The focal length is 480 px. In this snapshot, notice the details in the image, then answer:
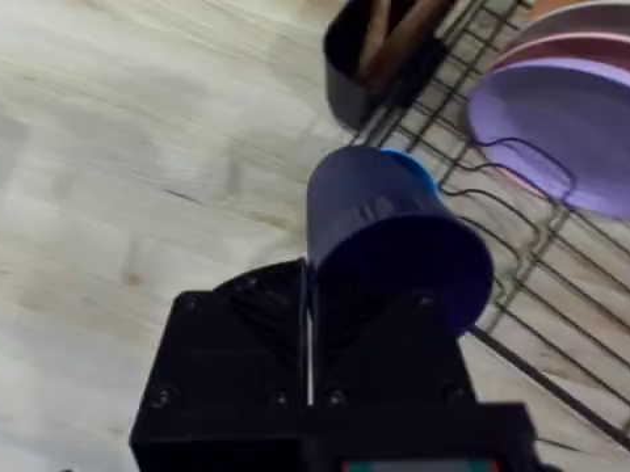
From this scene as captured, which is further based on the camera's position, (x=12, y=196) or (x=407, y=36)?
(x=12, y=196)

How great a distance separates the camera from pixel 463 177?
44.9cm

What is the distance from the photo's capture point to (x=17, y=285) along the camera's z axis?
0.416 m

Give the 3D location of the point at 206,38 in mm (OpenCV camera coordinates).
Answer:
(-101, -185, 442)

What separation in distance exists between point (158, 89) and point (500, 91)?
29.5 cm

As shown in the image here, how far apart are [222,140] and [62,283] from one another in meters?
0.191

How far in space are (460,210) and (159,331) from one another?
0.293 metres

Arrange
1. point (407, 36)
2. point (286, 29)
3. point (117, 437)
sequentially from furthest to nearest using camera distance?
point (286, 29), point (117, 437), point (407, 36)

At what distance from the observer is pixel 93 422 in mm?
414

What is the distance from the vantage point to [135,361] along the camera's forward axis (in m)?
0.419

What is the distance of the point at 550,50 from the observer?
0.312 metres

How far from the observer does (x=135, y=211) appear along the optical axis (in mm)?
428

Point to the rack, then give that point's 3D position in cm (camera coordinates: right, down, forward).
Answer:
(561, 316), at (22.5, 7.4, 44.8)

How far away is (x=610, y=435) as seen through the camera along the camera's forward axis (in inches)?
17.11

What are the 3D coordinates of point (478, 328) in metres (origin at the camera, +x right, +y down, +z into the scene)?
(0.144, 0.082, 0.429)

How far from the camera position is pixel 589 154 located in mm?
383

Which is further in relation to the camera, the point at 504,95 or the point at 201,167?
the point at 201,167

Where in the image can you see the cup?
(395, 243)

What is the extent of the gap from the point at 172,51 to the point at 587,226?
419 millimetres
